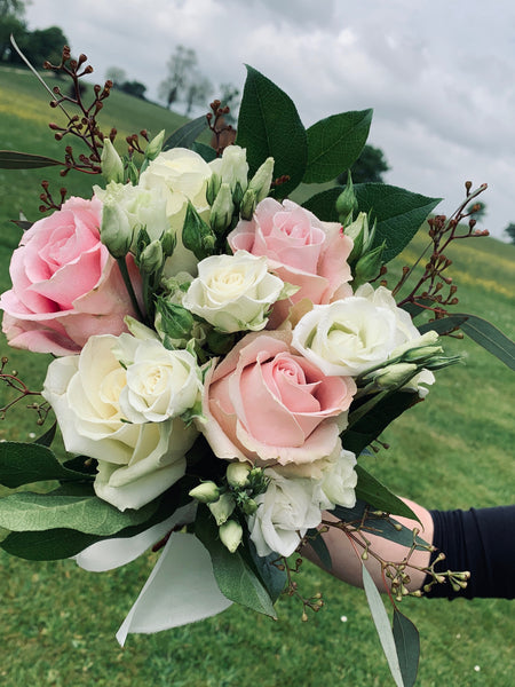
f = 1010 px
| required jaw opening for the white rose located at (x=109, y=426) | 6.2 centimetres |
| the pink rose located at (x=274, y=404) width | 6.2 centimetres |
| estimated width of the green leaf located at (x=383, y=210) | 3.9 centimetres |
